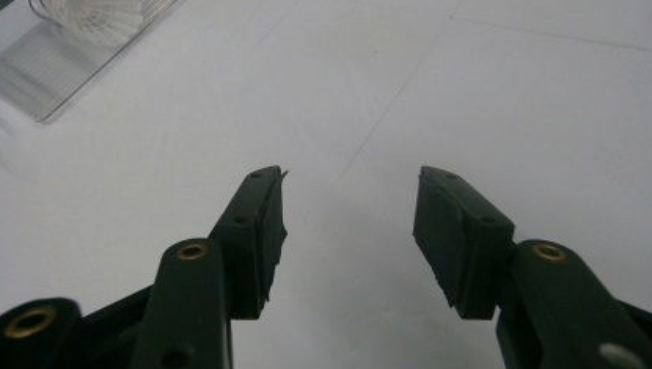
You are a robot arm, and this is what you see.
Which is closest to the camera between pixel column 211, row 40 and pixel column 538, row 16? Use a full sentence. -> Looking at pixel column 211, row 40 and pixel column 538, row 16, the camera sits closer to pixel column 538, row 16.
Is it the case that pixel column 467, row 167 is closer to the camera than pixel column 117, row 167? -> Yes
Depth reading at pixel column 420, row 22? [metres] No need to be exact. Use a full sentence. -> Pixel column 420, row 22 lies at roughly 0.22 m from the camera.
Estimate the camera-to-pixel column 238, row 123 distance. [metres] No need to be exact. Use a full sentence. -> Pixel column 238, row 123 sits 0.22 m from the camera.
